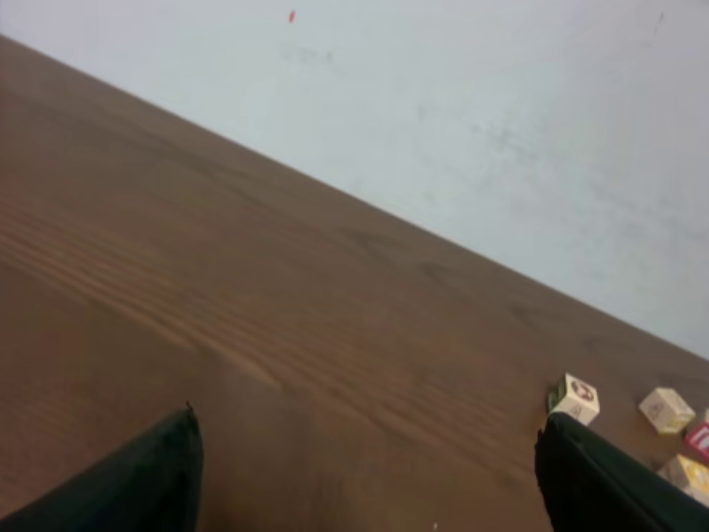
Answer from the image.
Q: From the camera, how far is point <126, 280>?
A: It's 14 inches away.
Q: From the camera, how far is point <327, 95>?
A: It's 22 inches away.
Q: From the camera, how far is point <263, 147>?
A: It's 24 inches away.
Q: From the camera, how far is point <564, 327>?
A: It's 22 inches away.
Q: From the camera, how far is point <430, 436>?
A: It's 13 inches away.
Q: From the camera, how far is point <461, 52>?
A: It's 20 inches away.
